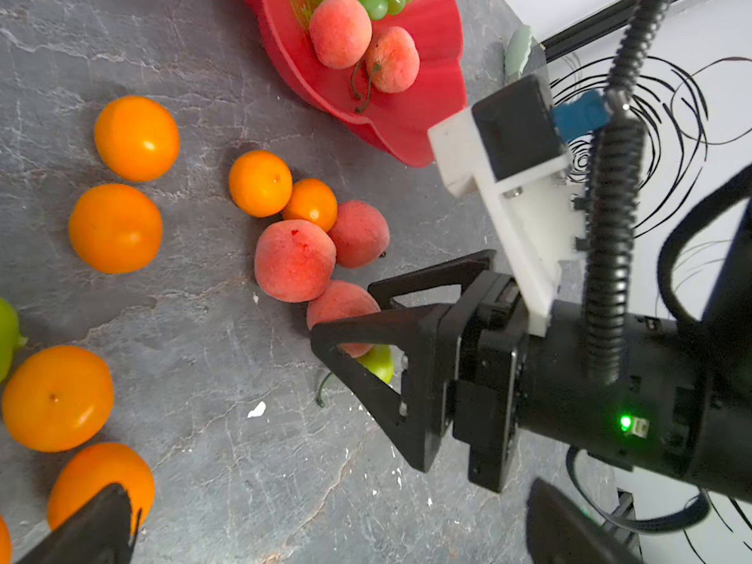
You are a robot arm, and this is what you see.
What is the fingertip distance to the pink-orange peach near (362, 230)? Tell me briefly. From the fingertips, the distance to the pink-orange peach near (362, 230) comes to 17.1 centimeters.
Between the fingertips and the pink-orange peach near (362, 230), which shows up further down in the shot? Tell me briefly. The fingertips are further down in the shot.
